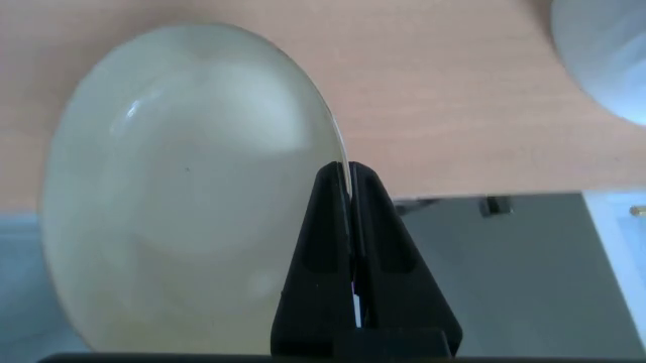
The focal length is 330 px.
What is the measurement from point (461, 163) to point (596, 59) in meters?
0.11

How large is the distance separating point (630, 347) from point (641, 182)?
11.6 cm

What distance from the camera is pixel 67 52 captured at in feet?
0.80

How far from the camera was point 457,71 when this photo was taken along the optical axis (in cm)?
24.3

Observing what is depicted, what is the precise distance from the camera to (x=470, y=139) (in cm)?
23.2

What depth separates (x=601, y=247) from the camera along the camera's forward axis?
0.25m

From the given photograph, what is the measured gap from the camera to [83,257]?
147 millimetres

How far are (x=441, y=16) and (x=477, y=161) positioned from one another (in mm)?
117

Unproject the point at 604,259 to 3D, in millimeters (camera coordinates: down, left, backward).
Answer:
(60, -214, -248)

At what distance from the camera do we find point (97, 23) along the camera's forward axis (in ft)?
0.81

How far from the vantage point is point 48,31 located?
246mm

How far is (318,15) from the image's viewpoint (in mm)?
250

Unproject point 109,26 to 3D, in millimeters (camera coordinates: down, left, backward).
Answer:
(-116, 160, -247)

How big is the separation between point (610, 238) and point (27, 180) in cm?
42.7

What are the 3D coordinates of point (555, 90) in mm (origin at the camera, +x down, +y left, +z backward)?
(-67, -172, -240)

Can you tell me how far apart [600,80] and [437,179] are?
13.0cm

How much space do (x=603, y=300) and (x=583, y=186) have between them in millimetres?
99

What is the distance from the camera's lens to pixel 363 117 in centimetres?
23.4
